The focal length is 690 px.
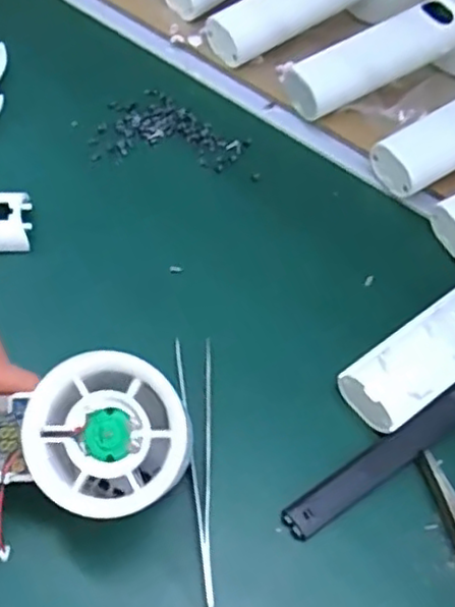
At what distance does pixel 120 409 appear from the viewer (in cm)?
24.8

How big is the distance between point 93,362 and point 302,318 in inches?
5.11

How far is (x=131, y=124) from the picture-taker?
0.40 meters

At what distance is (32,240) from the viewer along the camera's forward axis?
0.35 meters

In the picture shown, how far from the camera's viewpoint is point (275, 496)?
11.43 inches

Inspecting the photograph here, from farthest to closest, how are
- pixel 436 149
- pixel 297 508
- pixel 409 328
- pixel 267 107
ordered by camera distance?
1. pixel 267 107
2. pixel 436 149
3. pixel 409 328
4. pixel 297 508

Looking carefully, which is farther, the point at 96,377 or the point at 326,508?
the point at 326,508

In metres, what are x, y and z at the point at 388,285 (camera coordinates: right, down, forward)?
(0.079, -0.008, 0.354)

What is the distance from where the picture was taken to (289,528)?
28.5 cm

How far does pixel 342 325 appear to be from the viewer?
335mm

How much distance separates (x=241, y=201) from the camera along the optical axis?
1.249 ft

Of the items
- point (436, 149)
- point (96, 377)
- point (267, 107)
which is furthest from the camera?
point (267, 107)

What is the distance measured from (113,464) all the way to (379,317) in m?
0.16

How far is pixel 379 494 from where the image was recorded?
0.975 feet

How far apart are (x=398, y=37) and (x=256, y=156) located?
0.334ft

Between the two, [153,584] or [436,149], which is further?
[436,149]

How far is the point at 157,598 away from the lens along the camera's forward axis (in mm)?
267

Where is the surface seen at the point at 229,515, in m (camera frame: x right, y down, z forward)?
(0.001, 0.089, 0.285)

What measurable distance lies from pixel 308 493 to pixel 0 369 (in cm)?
13.8

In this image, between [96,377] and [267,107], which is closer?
[96,377]

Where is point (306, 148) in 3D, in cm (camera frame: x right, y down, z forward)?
(4.4, -8.6, 40.5)

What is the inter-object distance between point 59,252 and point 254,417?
13.2cm

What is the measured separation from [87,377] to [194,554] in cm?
9.1
